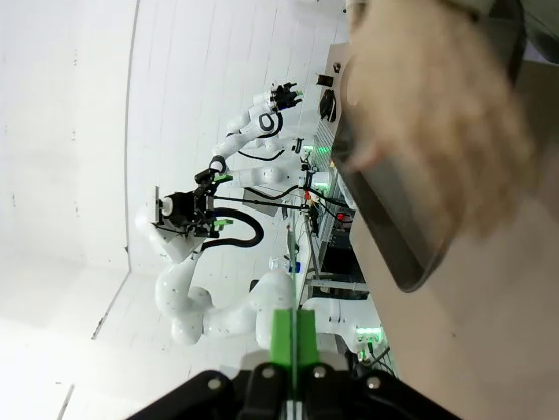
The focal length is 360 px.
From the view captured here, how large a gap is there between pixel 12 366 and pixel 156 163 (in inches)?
94.70

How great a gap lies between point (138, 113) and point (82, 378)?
8.036ft

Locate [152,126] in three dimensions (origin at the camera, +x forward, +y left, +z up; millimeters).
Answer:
(3209, 1201, 799)

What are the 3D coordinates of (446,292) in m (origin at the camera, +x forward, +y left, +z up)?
(0.530, -0.272, -0.131)

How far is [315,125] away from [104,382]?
2929 mm

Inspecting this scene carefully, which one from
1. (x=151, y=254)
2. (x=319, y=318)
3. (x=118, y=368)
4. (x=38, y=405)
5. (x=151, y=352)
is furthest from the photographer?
(x=151, y=254)

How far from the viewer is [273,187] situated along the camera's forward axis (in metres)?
2.039

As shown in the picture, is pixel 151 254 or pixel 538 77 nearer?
pixel 538 77

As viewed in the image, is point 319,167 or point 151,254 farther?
point 151,254

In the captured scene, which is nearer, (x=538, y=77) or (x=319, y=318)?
(x=538, y=77)

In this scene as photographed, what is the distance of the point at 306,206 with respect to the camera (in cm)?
253.2

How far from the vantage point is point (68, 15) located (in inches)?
103.06

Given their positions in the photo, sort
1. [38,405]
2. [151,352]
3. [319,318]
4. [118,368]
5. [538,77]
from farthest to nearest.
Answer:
[151,352]
[118,368]
[38,405]
[319,318]
[538,77]

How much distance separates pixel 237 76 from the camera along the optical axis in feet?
10.127

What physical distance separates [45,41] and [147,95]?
1274 millimetres

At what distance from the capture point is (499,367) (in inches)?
14.19

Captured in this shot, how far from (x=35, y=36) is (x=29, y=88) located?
1.777ft

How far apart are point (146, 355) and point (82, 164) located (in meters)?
2.000

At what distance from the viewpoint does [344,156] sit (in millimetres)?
555

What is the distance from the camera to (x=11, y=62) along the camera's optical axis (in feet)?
8.935

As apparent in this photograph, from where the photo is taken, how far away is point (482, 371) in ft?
1.288

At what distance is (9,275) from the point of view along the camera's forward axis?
327.5 centimetres

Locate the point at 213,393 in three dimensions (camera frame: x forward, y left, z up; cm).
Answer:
(9.1, 1.9, -5.1)
